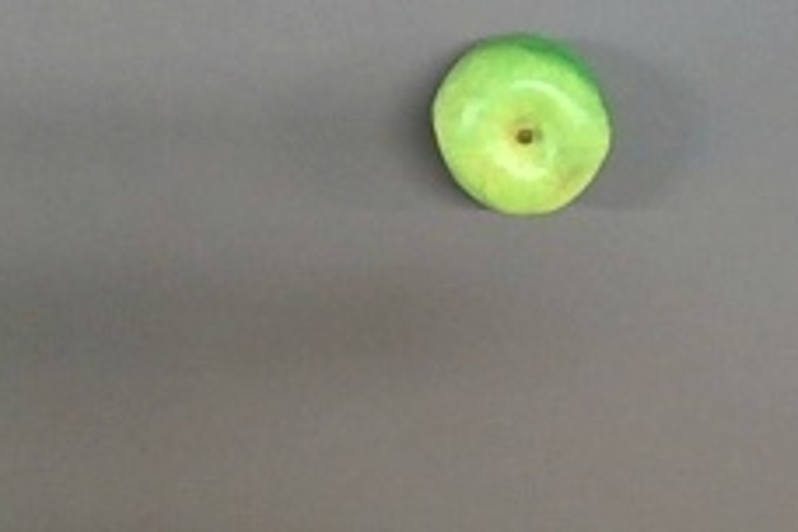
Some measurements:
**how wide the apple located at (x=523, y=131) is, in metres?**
0.079 metres.

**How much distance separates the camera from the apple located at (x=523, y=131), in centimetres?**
59.4 centimetres.

